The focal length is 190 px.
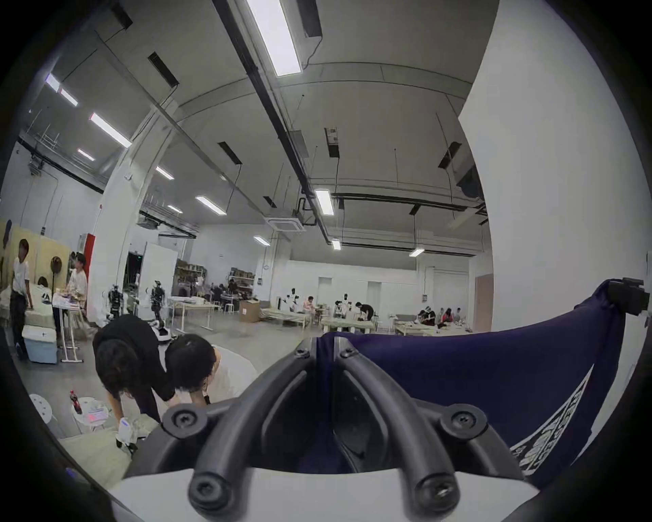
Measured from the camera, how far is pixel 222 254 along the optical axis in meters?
9.733

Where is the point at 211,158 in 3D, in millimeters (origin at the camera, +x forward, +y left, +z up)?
(5241, 3932, 3542)

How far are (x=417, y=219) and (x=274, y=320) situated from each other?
8.158 metres

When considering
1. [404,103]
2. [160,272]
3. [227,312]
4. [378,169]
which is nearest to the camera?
[404,103]

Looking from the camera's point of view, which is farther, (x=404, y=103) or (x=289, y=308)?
(x=289, y=308)

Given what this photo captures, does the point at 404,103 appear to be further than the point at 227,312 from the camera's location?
No

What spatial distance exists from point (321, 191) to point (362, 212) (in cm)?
522.8

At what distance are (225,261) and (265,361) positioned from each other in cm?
791.0

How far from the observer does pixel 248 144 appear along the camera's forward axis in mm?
4706

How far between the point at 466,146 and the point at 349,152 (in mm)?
3326

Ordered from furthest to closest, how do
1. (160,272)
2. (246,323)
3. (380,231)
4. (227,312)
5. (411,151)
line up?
1. (380,231)
2. (227,312)
3. (246,323)
4. (411,151)
5. (160,272)

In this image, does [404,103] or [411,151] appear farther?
[411,151]

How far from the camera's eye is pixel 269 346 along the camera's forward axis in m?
4.292

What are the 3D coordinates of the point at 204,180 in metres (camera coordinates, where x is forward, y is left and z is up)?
(6.492, 5.011, 3.338)

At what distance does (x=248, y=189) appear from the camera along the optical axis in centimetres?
736.0

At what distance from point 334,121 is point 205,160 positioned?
3.312 metres

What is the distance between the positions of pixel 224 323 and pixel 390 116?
302.19 inches

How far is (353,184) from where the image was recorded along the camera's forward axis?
6237 mm

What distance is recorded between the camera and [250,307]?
6912mm

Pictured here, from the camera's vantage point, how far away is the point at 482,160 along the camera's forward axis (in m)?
1.007

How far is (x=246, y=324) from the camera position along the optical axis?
6.390 meters

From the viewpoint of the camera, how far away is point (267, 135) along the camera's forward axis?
14.374 ft

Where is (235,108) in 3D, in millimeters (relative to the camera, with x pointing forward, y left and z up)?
(3346, 2176, 3684)
